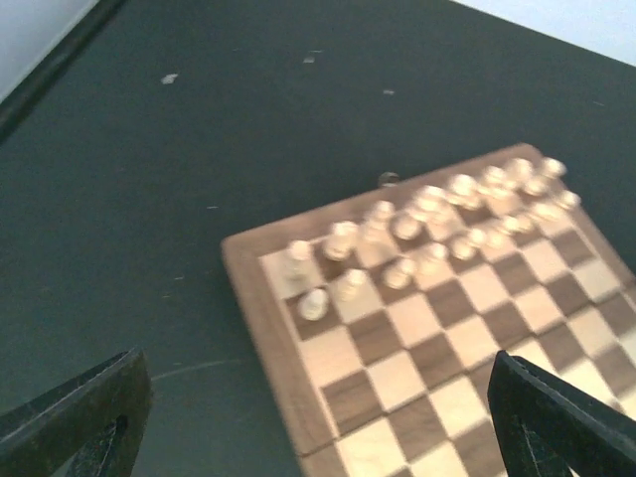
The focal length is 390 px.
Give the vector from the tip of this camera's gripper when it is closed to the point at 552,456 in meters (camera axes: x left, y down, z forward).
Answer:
(-0.046, 0.010, -0.018)

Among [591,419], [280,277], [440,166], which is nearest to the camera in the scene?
[591,419]

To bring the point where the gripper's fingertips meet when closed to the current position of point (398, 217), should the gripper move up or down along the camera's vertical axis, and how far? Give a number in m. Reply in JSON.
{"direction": "up", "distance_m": 0.051}

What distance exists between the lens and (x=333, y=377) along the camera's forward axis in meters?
0.24

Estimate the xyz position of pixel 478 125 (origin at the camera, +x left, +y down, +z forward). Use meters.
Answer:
(-0.158, -0.115, 0.386)

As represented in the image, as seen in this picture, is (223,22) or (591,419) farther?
(223,22)

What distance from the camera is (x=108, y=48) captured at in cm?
35.4

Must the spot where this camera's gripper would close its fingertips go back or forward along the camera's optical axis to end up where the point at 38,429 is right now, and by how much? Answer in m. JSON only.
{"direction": "back", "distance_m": 0.036}

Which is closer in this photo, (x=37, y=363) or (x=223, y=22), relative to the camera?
(x=37, y=363)

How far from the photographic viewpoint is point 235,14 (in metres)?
0.40

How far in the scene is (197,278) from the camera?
0.900ft

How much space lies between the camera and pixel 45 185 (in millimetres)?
286

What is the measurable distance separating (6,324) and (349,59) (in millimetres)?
365

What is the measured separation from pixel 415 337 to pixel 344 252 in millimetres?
73

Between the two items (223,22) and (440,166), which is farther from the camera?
(223,22)

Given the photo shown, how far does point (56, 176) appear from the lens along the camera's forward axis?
11.45 inches

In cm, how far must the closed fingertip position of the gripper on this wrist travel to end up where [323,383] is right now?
14.8

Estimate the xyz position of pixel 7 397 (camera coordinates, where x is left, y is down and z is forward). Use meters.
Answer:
(0.183, 0.092, 0.226)

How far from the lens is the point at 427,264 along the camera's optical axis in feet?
0.88

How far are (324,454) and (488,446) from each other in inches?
3.96

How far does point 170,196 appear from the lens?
29.9cm

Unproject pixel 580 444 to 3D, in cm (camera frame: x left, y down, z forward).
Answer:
(-4.3, 3.3, 6.3)

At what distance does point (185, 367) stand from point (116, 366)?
7.14 inches

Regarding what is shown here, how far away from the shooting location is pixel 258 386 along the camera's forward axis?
9.87 inches

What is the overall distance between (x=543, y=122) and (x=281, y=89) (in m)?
0.27

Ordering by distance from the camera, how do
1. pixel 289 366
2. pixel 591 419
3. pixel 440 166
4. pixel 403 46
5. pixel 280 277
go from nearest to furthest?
pixel 591 419, pixel 289 366, pixel 280 277, pixel 440 166, pixel 403 46

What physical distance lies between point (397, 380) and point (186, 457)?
13.4 cm
